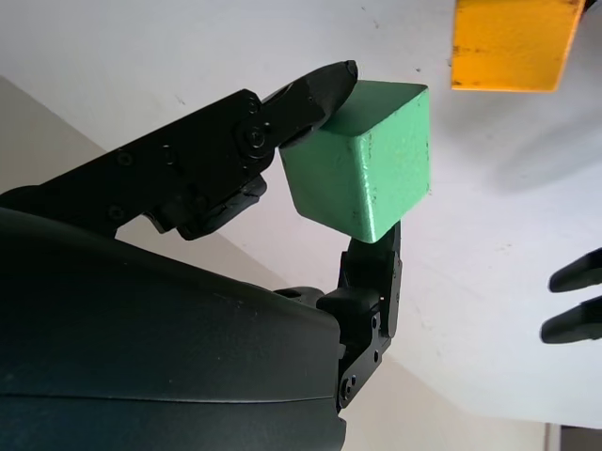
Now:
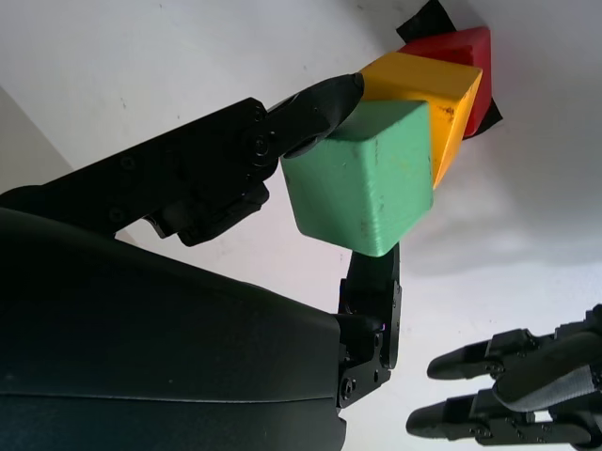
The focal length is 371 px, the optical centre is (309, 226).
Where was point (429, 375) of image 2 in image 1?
[551, 289]
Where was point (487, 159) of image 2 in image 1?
[583, 54]
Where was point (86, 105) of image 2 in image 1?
[143, 114]
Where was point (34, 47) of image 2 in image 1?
[84, 72]
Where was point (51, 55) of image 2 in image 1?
[101, 75]
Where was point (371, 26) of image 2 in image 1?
out of view
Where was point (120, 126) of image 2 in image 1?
hidden
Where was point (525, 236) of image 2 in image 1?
out of view
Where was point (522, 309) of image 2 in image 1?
out of view
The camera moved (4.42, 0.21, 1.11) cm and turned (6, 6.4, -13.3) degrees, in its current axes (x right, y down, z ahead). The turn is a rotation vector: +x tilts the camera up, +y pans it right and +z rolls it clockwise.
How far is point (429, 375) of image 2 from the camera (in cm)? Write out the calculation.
Match in image 1: (551, 289)
Lens distortion: small
Corrected for the turn = (551, 289) rotated by (-6, -6.4, 13.3) degrees = (478, 373)
Disparity in x = 478 − 429 = 49 px
Pixels from centre = 478 − 309 = 169 px
Depth = (focal length × move right − pixels from centre × move ahead) ÷ disparity = (371 × 4.42 − 169 × 1.11) ÷ 49 = (1639.82 − 187.59) ÷ 49 = 1452.23 ÷ 49 = 29.6 cm
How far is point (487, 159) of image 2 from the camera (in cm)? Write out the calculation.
Match in image 1: (583, 54)
Lens distortion: small
Corrected for the turn = (583, 54) rotated by (-6, -6.4, 13.3) degrees = (540, 165)
Disparity in x = 540 − 487 = 53 px
Pixels from centre = 540 − 309 = 231 px
Depth = (focal length × move right − pixels from centre × move ahead) ÷ disparity = (371 × 4.42 − 231 × 1.11) ÷ 53 = (1639.82 − 256.41) ÷ 53 = 1383.41 ÷ 53 = 26.1 cm
